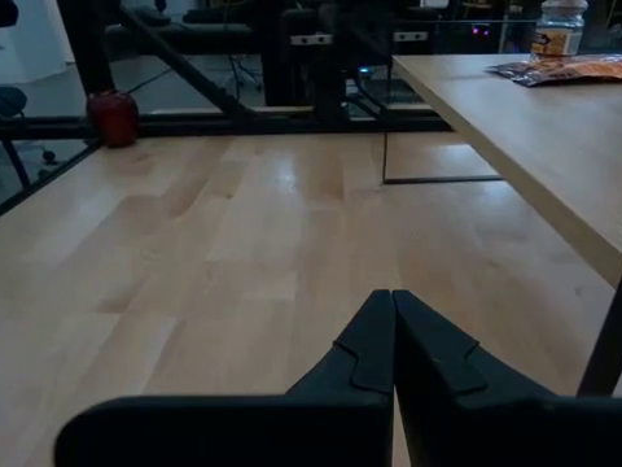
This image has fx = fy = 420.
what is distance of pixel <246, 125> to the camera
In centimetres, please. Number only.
71.1

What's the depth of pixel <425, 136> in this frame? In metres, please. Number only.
0.664

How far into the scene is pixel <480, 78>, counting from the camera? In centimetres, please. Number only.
34.1

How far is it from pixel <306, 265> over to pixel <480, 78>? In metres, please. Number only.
0.216

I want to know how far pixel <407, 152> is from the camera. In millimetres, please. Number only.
608

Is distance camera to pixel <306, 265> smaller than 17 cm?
No.

